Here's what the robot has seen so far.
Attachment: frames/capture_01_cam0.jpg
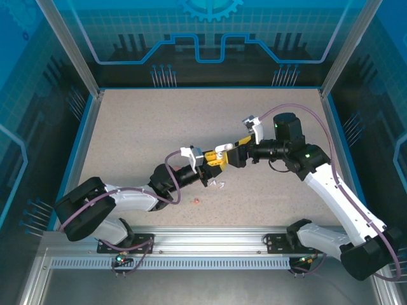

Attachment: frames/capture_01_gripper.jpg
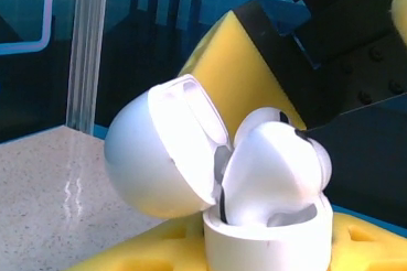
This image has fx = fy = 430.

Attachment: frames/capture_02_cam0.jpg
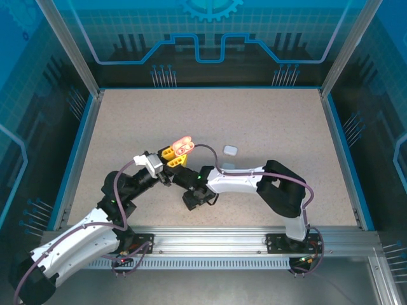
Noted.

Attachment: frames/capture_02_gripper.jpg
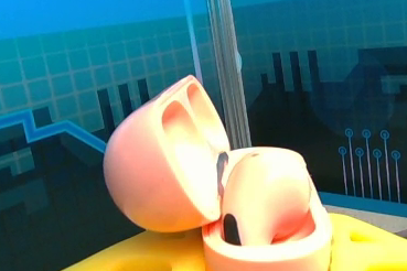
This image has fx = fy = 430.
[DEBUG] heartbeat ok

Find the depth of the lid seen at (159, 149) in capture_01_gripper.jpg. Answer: 6.9 centimeters
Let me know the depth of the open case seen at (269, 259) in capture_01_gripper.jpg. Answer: 6.2 centimeters
